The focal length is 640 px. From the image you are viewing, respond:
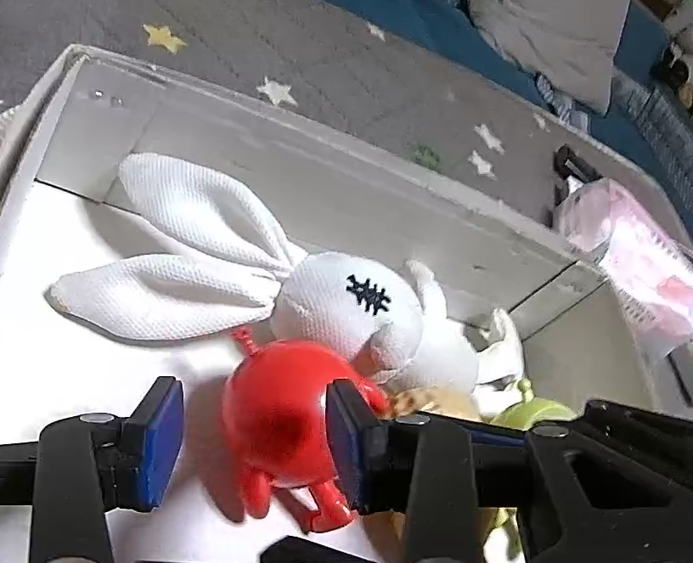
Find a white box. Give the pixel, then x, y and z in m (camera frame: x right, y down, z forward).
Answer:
(320, 145), at (-0.009, -0.051, 0.233)

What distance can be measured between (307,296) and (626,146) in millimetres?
2036

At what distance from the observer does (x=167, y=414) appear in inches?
4.81

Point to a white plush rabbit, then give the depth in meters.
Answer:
(252,273), 0.221 meters

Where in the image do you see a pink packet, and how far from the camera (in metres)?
(660, 264), 0.423 metres

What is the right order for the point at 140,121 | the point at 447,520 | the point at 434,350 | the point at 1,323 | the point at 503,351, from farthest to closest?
the point at 503,351
the point at 434,350
the point at 140,121
the point at 1,323
the point at 447,520

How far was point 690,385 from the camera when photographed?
46.1 centimetres

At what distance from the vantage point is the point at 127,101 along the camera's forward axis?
202 mm

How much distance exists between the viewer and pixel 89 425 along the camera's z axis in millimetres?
99

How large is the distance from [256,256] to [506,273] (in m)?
0.138

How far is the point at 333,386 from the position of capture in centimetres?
14.8

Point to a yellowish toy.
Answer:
(431,402)

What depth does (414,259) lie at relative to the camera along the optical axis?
0.285m

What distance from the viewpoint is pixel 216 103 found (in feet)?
0.690

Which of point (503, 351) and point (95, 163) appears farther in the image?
point (503, 351)

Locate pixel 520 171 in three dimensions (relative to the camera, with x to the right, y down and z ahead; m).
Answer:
(0.143, -0.087, 0.498)

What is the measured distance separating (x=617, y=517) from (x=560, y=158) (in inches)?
20.90

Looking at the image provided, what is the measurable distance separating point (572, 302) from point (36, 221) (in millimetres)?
265

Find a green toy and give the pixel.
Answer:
[537,413]

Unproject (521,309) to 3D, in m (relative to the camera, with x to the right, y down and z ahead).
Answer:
(0.093, 0.015, 0.327)

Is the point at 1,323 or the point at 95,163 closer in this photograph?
the point at 1,323

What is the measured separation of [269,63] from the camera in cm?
37.6
